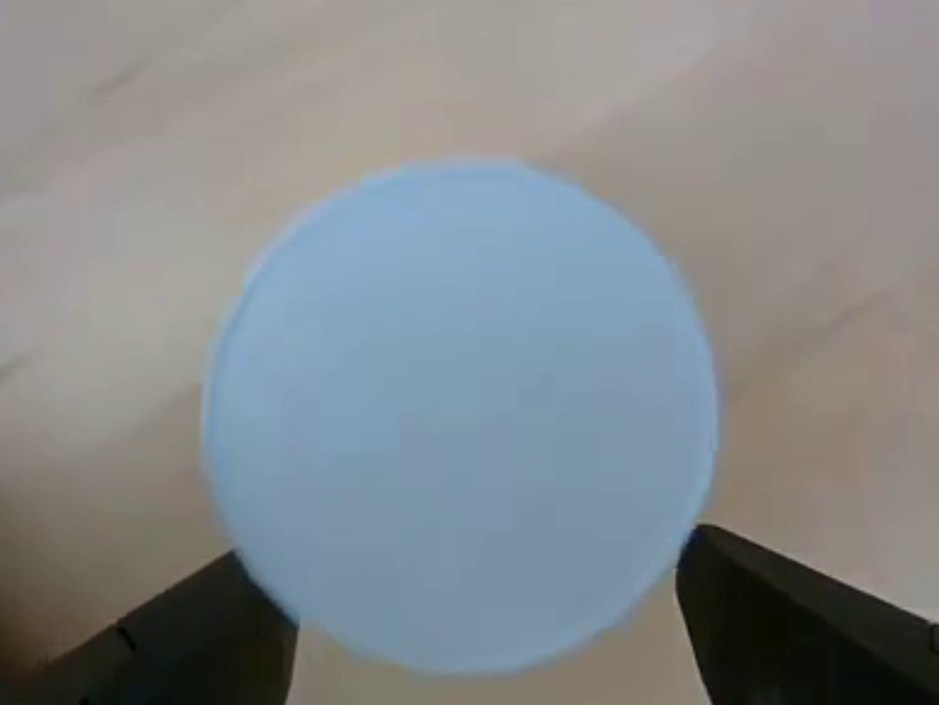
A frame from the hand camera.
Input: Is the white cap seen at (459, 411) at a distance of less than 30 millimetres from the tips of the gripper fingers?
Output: nope
